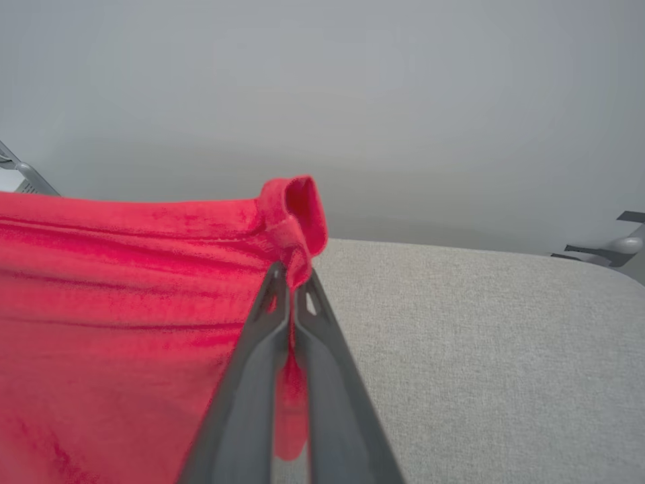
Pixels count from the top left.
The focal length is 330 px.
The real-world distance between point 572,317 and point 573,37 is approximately 26.0 centimetres.
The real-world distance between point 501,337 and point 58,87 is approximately 68.8 centimetres.
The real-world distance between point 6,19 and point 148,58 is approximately 21.4 centimetres.
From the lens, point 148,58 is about 40.3 centimetres away.
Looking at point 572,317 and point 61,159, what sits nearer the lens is point 572,317.
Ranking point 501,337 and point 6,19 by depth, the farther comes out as point 6,19.
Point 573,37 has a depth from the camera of 32.0 centimetres.
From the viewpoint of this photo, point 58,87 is 46.8 centimetres away.
